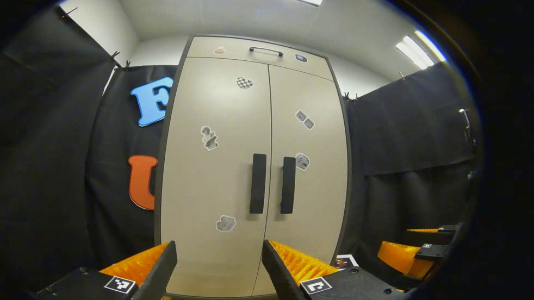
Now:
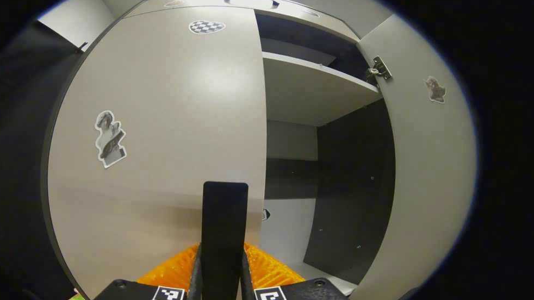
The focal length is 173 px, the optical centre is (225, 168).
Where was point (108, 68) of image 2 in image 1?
[198, 102]
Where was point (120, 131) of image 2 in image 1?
[214, 136]
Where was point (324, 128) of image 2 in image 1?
hidden
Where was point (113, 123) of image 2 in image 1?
[210, 132]
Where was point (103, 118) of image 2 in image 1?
[204, 129]
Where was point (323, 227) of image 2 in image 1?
hidden
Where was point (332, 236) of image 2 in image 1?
hidden
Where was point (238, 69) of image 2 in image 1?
[261, 112]
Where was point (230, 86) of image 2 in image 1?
[258, 120]
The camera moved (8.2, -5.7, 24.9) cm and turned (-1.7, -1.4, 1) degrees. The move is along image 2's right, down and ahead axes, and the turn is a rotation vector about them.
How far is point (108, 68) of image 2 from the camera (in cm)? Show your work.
Match in image 1: (198, 102)
Lens distortion: too large to triangulate
Depth by eye ≈ 14.1 cm
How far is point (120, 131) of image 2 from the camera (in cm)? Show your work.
Match in image 1: (214, 136)
Lens distortion: too large to triangulate
Depth by eye ≈ 13.9 cm
